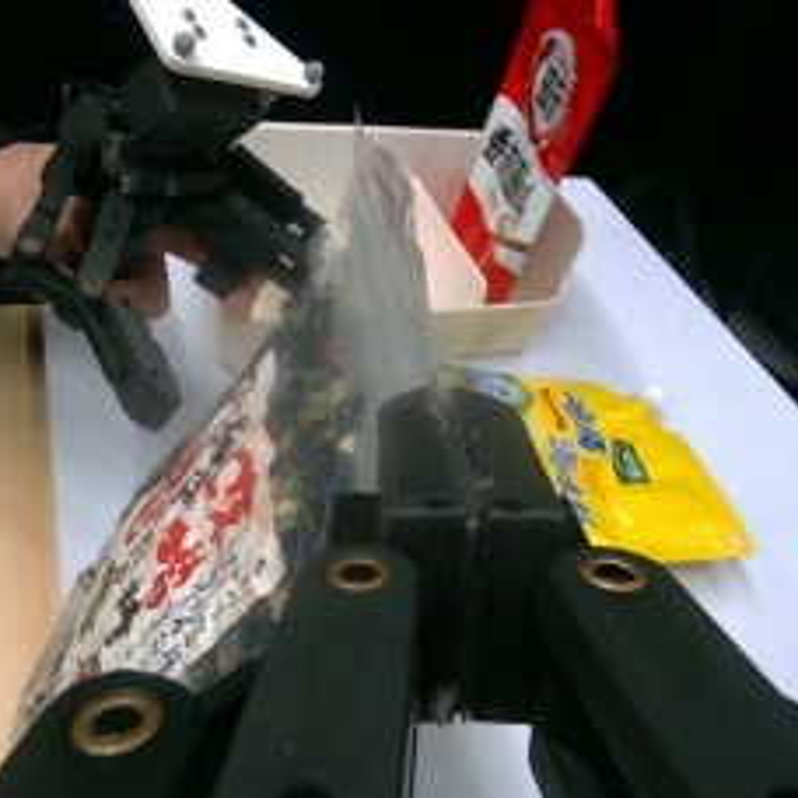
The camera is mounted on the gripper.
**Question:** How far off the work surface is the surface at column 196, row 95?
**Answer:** 20.6 centimeters

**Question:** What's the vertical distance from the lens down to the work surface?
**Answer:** 32.6 centimeters

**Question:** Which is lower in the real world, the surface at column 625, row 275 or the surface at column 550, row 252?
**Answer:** The surface at column 625, row 275

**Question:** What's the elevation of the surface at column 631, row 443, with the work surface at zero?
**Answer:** 1.6 centimeters

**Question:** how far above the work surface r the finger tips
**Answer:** 24.3 centimeters

